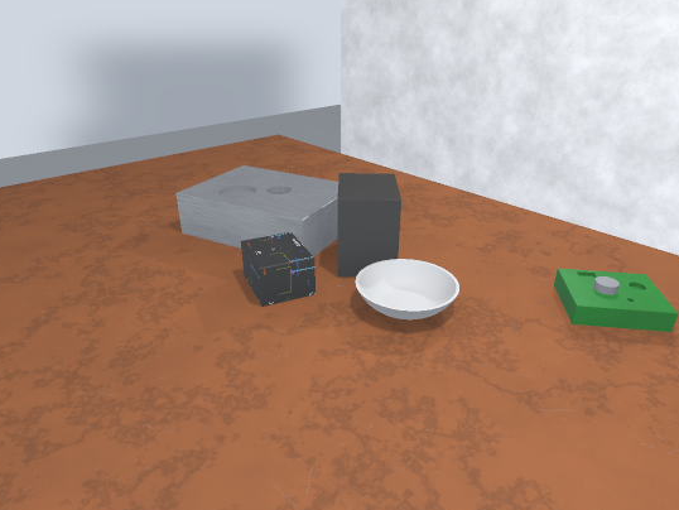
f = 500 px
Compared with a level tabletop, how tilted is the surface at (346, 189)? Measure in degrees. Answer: 0
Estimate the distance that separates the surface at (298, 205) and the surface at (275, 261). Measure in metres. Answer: 0.120
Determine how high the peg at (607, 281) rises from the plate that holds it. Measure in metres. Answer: 0.008
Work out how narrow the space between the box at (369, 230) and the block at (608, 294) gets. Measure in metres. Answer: 0.163
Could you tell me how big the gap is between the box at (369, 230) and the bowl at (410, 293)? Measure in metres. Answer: 0.005
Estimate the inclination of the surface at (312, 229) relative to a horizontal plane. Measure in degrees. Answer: 90
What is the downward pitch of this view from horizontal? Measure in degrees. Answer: 27
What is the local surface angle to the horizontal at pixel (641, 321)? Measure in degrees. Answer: 90
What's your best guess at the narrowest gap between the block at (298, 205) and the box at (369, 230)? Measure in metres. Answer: 0.008
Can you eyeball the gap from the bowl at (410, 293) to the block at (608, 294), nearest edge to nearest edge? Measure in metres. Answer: 0.104
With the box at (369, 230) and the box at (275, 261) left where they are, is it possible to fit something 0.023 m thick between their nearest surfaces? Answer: Yes.
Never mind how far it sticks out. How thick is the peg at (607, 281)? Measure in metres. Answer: 0.021
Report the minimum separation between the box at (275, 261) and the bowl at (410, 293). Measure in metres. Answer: 0.041
